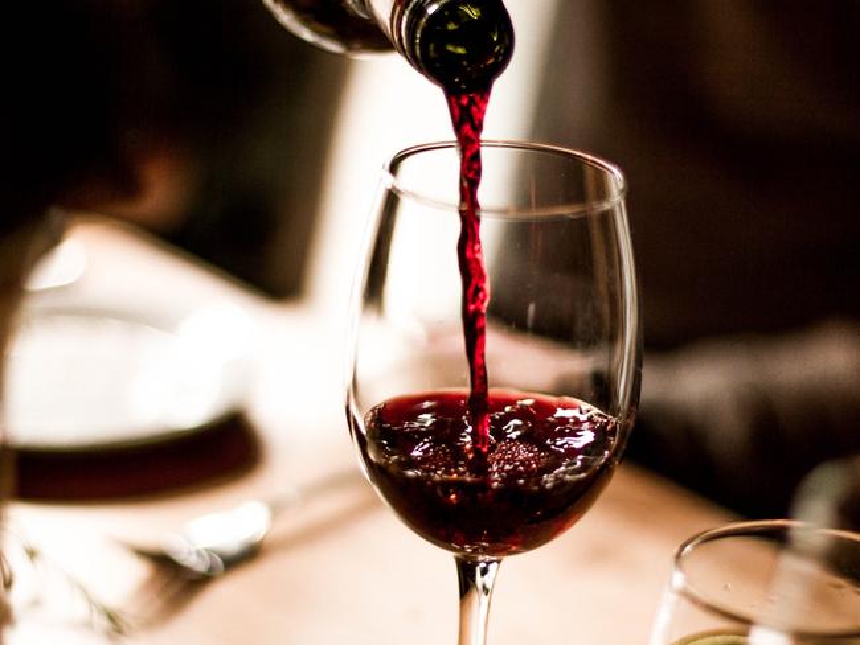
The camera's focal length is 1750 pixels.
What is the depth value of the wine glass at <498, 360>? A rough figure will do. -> It's 50 centimetres away.
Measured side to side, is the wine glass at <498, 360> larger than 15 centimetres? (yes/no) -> No.
